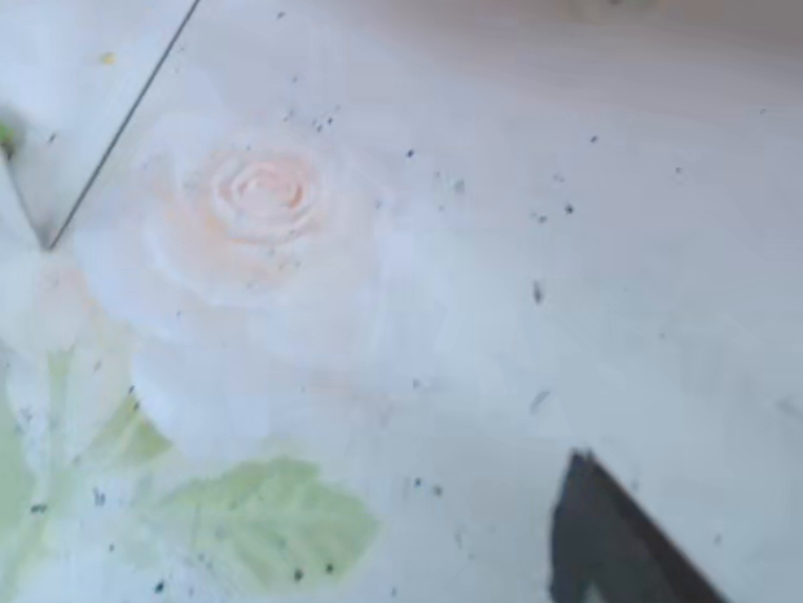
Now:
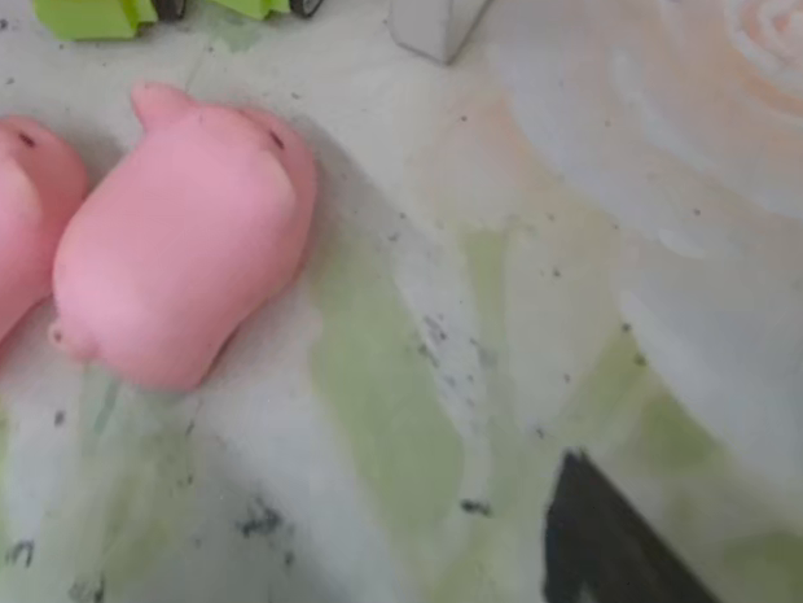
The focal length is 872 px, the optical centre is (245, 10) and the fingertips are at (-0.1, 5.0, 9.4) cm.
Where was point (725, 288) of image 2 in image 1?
[187, 354]
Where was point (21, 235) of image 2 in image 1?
out of view
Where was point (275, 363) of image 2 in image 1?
out of view
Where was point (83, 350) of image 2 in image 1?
out of view
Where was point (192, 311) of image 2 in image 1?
out of view
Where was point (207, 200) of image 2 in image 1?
out of view
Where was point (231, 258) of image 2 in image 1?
out of view
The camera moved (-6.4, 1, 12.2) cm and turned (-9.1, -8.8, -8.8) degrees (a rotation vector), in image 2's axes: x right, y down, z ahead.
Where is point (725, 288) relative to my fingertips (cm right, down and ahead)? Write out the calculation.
Same point in image 1: (187, 354)
Lens distortion: small
Corrected for the turn = (187, 354) rotated by (9.1, 8.8, 8.8) degrees = (281, 200)
Disparity in x = 281 - 725 = -444 px
Pixels from centre = 281 - 245 = 36 px
Depth = (focal length * move right - pixels from centre * move ahead) / disparity = (872 * (-6.4) - 36 * 12.2) / (-444) = (-5580.8 - 439.2) / (-444) = -6020 / (-444) = 13.6 cm
Right of the camera ≈ 7.5 cm
Down from the camera ≈ 4.0 cm
Offset = (right, down, depth) - fingertips = (7.5, 4.0, 13.6) - (-0.1, 5.0, 9.4) = (7.6, -1.0, 4.2) cm
Between the fingers? no
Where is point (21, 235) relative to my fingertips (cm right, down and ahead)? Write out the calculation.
Same point in image 1: out of view, so can't triangulate
Depth by eye ≈ 13.0 cm
Right of the camera ≈ -3.3 cm
Down from the camera ≈ 3.1 cm
Offset = (right, down, depth) - fingertips = (-3.3, 3.1, 13.0) - (-0.1, 5.0, 9.4) = (-3.2, -1.9, 3.6) cm
Between the fingers? no
